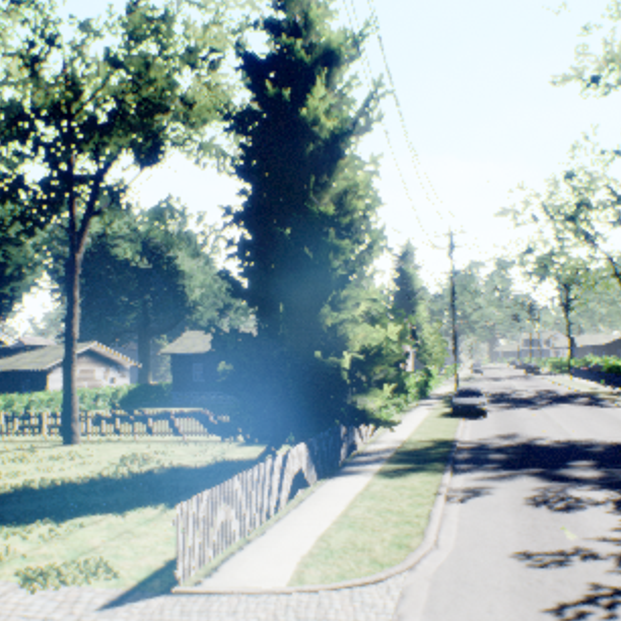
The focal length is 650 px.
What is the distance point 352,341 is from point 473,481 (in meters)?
5.46

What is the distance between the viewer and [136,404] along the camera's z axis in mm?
58386

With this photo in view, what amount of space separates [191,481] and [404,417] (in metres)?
19.7

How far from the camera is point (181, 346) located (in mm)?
57838

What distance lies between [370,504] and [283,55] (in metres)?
14.3

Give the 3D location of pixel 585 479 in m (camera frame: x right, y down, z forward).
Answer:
(7.28, 4.55, 17.33)

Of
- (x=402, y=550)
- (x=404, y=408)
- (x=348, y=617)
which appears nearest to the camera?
(x=348, y=617)

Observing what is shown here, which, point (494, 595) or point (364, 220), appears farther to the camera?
point (364, 220)

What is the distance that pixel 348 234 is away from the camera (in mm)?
20481

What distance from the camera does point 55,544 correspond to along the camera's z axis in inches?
486

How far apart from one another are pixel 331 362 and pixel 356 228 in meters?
4.76

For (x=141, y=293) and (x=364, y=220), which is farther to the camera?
(x=141, y=293)

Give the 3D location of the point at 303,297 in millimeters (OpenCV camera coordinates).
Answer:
(-261, -370, 20923)

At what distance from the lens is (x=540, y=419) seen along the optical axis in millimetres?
33679

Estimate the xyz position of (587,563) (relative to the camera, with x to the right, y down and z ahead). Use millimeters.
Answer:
(4464, 4110, 10459)

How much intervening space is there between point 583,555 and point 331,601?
4.75 meters

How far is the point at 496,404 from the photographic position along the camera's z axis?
44.2 m

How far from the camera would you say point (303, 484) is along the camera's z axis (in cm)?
1672

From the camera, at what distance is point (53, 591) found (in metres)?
9.71

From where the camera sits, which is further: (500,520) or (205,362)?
(205,362)

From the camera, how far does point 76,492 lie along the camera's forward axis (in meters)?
17.7

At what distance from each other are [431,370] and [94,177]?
3969 cm

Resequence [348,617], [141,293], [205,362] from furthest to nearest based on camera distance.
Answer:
[141,293] → [205,362] → [348,617]
